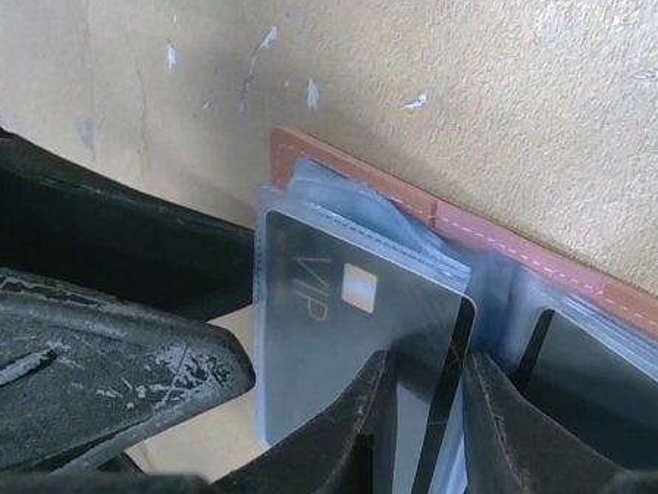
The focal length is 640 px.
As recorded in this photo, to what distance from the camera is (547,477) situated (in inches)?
2.79

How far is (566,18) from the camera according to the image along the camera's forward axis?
0.115 meters

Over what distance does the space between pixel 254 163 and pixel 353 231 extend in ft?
0.223

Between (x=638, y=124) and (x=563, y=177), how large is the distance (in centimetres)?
1.8

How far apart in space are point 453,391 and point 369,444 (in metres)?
0.049

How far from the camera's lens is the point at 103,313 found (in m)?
0.123

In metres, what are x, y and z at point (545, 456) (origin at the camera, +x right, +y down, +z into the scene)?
(0.028, 0.027, 0.079)

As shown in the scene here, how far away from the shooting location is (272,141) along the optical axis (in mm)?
191

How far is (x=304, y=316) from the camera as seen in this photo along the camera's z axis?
159 millimetres

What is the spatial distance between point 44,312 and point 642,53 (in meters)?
0.114

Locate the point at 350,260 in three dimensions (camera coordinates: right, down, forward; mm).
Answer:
(5, 3, 145)

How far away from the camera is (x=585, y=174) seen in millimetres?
118

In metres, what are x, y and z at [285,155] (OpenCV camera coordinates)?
(-0.011, -0.026, 0.188)

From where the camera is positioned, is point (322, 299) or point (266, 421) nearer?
point (322, 299)

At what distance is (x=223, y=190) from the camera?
0.720 ft

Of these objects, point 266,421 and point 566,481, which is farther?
point 266,421

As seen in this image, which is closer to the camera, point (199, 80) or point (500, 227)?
point (500, 227)

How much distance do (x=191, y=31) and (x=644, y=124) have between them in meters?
0.148

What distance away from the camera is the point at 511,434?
0.288ft

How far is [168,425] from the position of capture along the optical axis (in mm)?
130

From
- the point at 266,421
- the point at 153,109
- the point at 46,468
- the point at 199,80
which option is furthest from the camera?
the point at 153,109

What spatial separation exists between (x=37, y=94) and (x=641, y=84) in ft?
0.942

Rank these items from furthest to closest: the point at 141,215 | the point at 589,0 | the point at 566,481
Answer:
1. the point at 141,215
2. the point at 589,0
3. the point at 566,481
